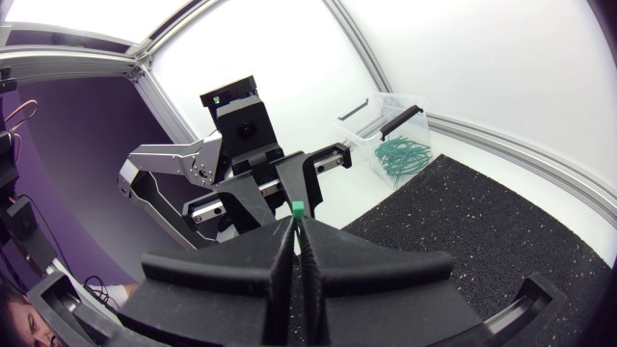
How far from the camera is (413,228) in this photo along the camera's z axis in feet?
1.23

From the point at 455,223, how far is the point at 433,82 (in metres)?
0.41

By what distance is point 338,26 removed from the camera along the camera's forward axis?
70.0 centimetres

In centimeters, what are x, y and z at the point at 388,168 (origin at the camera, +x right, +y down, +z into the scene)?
(21.0, 1.3, 49.1)

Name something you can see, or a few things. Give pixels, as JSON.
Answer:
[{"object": "transparent bin", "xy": [391, 145]}]

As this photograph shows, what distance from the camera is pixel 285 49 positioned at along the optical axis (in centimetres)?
70.8

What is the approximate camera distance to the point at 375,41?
25.89 inches

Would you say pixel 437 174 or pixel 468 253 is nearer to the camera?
pixel 468 253

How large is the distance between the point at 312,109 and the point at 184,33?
577 mm

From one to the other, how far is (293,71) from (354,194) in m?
0.47

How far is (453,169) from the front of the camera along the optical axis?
415mm

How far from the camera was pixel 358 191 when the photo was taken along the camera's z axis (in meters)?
0.61

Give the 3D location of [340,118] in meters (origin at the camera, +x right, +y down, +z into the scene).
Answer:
(0.131, -0.141, 0.677)

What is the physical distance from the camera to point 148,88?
641mm

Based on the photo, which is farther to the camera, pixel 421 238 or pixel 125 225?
pixel 125 225

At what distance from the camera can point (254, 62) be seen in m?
0.71

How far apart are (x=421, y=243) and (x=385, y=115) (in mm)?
534

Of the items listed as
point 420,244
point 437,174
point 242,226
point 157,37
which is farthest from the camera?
point 157,37
